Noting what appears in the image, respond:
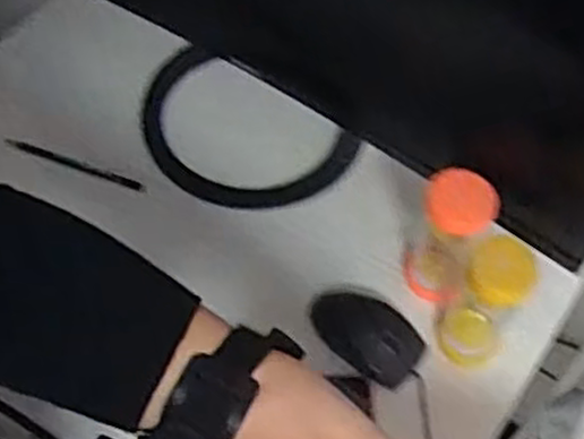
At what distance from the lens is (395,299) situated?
77.5cm

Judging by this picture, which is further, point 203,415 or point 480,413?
point 480,413

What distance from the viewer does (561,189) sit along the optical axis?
797mm

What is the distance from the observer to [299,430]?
14.91 inches

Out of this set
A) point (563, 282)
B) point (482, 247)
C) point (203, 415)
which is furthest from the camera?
point (563, 282)

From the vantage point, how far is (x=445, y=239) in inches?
27.17

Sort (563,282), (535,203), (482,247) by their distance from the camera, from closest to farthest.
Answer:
(482,247)
(563,282)
(535,203)

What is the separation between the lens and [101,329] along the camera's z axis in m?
0.384

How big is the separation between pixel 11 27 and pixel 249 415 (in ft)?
2.303

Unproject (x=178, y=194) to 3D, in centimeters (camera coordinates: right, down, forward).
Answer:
(-11.2, -2.5, 83.1)

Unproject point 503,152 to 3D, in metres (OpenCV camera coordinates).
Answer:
(0.203, -0.064, 0.809)

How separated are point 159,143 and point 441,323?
32.7 centimetres

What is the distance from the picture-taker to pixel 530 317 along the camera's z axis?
0.743 m

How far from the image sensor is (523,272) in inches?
25.41

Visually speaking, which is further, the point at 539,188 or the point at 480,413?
the point at 539,188

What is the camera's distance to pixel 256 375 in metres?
0.387

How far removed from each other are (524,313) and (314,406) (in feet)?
1.352

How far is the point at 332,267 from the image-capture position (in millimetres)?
803

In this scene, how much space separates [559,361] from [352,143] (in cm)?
47.5

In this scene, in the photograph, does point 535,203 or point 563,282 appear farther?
point 535,203

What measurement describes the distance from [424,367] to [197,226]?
258mm

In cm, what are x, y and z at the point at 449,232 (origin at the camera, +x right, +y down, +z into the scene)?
(12.9, 1.1, 68.5)

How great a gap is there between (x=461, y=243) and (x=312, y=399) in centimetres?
33.3
